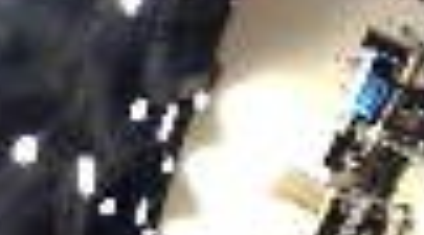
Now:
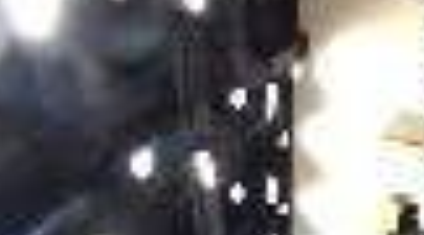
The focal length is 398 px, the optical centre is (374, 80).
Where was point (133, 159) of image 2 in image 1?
[19, 141]
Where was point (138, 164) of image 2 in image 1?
[22, 148]
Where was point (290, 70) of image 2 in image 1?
[195, 96]
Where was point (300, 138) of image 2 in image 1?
[185, 168]
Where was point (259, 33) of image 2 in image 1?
[180, 50]
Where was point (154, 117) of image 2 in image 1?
[52, 104]
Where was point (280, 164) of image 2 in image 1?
[156, 189]
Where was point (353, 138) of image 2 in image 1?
[237, 182]
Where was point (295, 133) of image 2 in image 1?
[181, 161]
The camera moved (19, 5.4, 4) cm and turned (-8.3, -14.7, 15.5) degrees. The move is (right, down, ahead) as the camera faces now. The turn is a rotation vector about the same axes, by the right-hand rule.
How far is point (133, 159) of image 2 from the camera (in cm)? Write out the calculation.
Same point in image 1: (19, 141)
Lens distortion: too large to triangulate
Depth ≈ 374.3 cm
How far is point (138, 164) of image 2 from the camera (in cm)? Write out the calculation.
Same point in image 1: (22, 148)
Lens distortion: too large to triangulate
Depth ≈ 381.1 cm
